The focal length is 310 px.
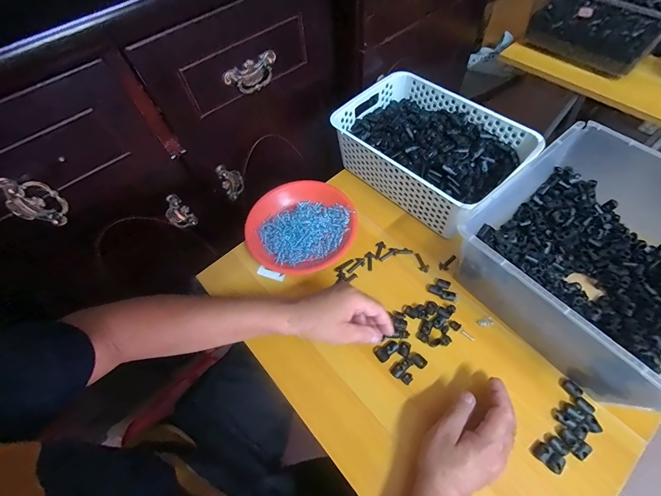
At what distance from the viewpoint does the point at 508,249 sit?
459 mm

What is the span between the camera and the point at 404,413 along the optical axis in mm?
414

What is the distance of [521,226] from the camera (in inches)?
20.15

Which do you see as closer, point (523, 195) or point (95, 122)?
point (95, 122)

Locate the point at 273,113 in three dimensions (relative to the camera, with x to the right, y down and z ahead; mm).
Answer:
(-101, -240, 558)

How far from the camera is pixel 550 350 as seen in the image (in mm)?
434

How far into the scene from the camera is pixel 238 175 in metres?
0.605

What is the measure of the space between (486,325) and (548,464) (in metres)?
0.171

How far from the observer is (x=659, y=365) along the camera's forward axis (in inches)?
15.14

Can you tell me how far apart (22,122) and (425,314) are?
0.563m

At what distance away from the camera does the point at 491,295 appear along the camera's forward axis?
1.574 ft

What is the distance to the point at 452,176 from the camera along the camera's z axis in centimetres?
50.7

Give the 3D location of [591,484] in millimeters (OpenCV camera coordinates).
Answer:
(296, 268, 354)

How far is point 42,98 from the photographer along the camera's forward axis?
1.157 feet

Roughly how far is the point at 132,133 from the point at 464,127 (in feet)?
1.752

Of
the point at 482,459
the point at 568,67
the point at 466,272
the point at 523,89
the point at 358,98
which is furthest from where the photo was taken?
the point at 523,89

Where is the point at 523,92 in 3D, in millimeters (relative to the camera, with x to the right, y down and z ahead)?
(899, -726, 1456)

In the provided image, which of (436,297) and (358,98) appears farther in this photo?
(358,98)

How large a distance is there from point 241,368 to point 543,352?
18.67 inches

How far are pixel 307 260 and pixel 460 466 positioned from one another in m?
0.340

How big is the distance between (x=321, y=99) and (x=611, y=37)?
0.659 metres

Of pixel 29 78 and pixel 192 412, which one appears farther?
pixel 192 412

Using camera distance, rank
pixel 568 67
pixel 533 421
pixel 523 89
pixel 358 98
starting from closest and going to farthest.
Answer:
pixel 533 421, pixel 358 98, pixel 568 67, pixel 523 89
